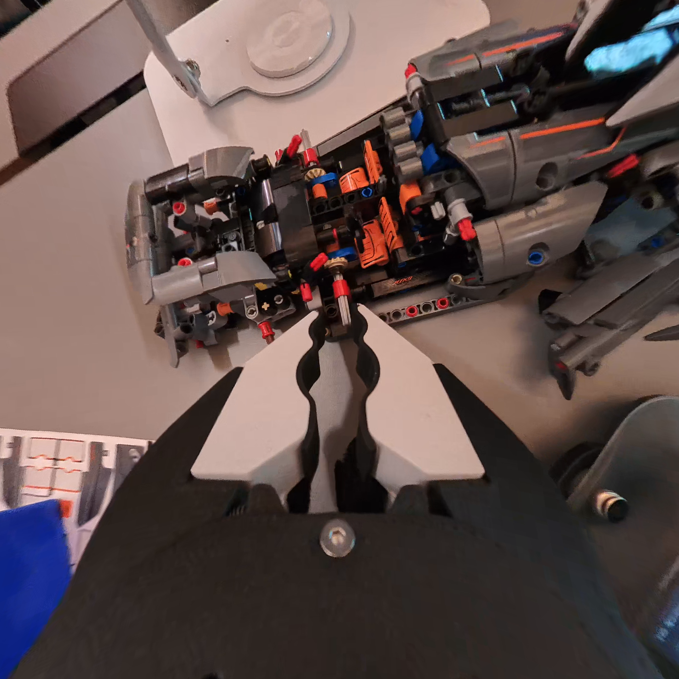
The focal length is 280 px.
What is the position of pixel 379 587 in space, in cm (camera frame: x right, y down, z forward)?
(0.6, 3.8, 4.3)

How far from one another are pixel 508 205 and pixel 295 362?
0.340 feet

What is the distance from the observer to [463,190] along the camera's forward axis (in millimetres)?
112

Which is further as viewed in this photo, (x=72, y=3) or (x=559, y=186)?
(x=72, y=3)

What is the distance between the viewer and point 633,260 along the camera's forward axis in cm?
12.5

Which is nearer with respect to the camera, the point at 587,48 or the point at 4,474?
the point at 587,48

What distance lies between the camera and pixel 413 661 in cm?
3.7

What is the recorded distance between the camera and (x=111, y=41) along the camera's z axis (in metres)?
0.254

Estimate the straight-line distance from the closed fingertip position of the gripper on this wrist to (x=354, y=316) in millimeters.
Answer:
29

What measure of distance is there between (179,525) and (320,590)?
30mm

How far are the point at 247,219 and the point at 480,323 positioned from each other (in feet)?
0.442

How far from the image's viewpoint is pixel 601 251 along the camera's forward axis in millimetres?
133

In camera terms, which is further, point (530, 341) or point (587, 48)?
point (530, 341)

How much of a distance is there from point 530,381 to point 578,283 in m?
0.055

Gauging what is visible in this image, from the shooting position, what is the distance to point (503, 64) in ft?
0.343

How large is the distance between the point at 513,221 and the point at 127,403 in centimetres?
23.9

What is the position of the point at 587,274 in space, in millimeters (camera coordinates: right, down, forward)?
(117, -31, 135)

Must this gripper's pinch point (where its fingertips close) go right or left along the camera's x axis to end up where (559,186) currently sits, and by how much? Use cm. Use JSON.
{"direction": "right", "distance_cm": 8.2}

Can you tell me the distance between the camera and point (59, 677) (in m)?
0.036

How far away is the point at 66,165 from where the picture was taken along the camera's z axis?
24.0cm

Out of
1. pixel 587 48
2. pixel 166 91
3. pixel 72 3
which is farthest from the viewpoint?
pixel 72 3

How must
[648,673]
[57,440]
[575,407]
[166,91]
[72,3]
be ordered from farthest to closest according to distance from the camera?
[72,3] → [166,91] → [57,440] → [575,407] → [648,673]

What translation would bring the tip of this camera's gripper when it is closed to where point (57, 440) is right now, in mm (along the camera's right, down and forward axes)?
(-195, 85, 45)

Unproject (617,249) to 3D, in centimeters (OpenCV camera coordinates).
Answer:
(12.9, -4.2, 13.2)

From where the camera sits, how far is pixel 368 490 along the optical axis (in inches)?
5.79

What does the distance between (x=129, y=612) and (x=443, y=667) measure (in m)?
0.044

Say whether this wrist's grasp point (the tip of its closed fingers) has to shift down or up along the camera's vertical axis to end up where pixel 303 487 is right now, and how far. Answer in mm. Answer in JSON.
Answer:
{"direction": "down", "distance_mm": 96}
